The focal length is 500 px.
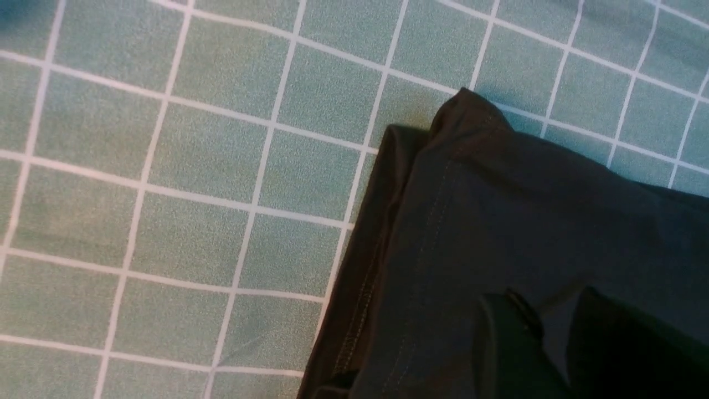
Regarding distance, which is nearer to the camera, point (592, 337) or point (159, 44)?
point (592, 337)

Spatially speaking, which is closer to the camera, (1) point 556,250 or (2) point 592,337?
(2) point 592,337

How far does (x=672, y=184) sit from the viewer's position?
0.300 m

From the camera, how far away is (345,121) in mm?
245

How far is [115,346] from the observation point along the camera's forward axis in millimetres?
229

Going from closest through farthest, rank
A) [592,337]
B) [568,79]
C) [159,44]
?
[592,337], [159,44], [568,79]

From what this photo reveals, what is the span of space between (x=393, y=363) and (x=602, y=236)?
0.451 feet

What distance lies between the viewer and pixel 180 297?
234mm

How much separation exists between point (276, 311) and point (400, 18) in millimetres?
157

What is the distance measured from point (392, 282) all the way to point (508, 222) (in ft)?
0.232

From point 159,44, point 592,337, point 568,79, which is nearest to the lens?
point 592,337

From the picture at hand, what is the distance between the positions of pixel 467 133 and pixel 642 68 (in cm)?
12.0

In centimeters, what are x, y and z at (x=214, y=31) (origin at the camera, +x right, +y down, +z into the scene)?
(-6.3, -7.8, 22.5)

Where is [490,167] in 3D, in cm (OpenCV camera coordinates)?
(7.0, -2.0, 25.9)

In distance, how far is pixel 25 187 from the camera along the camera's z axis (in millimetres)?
212

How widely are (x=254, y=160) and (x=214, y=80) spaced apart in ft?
0.131

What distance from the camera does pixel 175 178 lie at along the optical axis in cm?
22.8

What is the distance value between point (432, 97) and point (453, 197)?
0.052 m

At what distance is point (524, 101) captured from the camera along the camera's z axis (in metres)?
0.269

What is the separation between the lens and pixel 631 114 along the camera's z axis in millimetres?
288

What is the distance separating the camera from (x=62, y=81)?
21.2cm

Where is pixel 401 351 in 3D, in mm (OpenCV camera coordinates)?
(23, 75, 257)

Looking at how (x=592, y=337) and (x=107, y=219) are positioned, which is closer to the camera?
(x=592, y=337)
